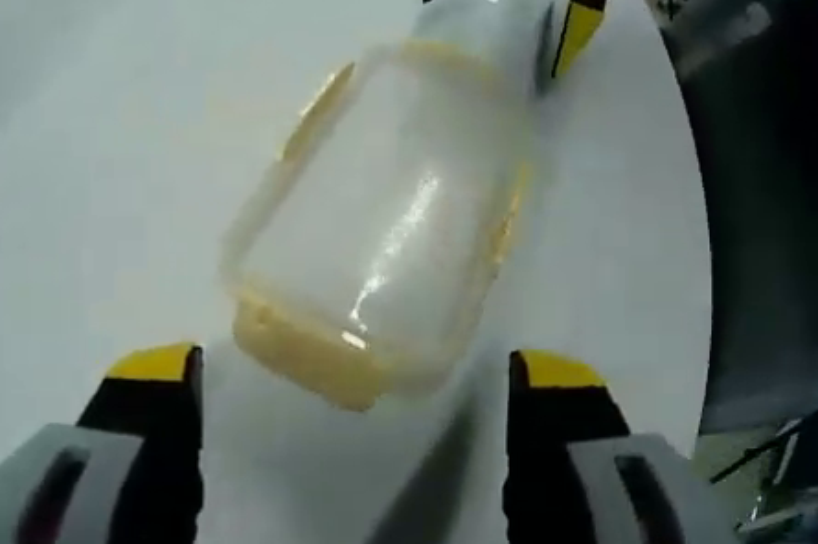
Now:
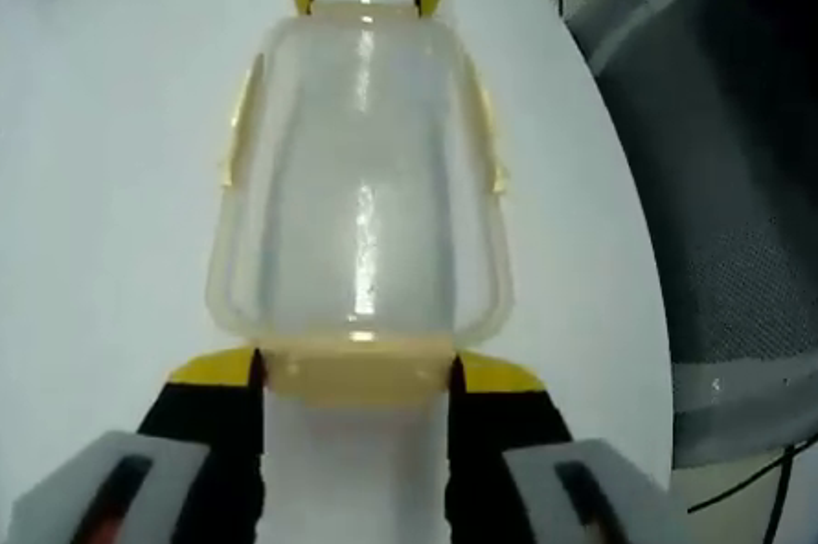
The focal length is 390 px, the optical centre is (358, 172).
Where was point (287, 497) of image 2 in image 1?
[296, 231]
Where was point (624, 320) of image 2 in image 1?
[672, 231]
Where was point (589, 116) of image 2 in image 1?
[663, 84]
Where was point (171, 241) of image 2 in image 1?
[294, 14]
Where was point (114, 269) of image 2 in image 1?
[231, 18]
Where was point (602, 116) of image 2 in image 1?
[674, 90]
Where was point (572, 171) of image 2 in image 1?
[642, 105]
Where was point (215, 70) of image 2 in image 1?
out of view
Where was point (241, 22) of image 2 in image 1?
out of view
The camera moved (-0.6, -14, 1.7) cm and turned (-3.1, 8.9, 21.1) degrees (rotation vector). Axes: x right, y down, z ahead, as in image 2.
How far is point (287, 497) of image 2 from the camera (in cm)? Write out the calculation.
Match in image 1: (296, 231)
Lens distortion: too large to triangulate
Depth ≈ 14.8 cm
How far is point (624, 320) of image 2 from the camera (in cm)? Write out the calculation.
Match in image 1: (672, 231)
Lens distortion: too large to triangulate
Depth ≈ 19.9 cm
